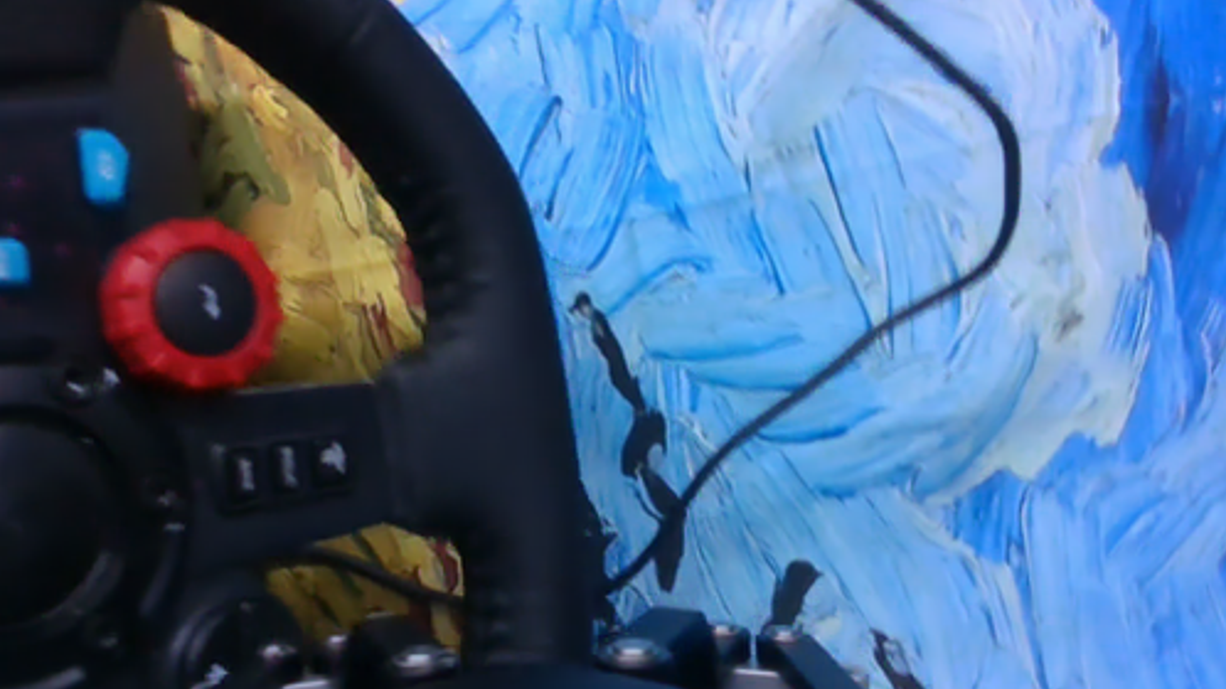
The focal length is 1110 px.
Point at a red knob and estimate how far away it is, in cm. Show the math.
Position in the image: (190, 313)
Endpoints: (102, 305), (279, 305)
Span in the image = 279 - 102 = 177 px
True span ≈ 3.6 cm
Depth = focal length * true span / span in the image = 1110 * 3.6 / 177 = 22.6 cm
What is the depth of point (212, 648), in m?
0.23
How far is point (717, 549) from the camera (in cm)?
35.7
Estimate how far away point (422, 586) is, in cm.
36.2
